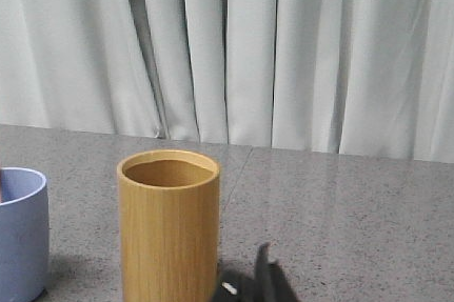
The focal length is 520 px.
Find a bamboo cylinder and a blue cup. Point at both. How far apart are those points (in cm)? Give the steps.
Bamboo cylinder: pixel (155, 221), depth ≈ 38.6 cm
Blue cup: pixel (0, 237), depth ≈ 40.9 cm
Gap in the image plane ≈ 12.5 cm
Depth gap = 40.9 − 38.6 = 2.3 cm
Straight-line distance = √(gap in the image plane² + depth gap²) = √(12.5² + 2.3²) = 12.7 cm
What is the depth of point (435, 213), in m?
0.643
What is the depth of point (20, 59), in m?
0.864
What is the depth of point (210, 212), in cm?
40.1
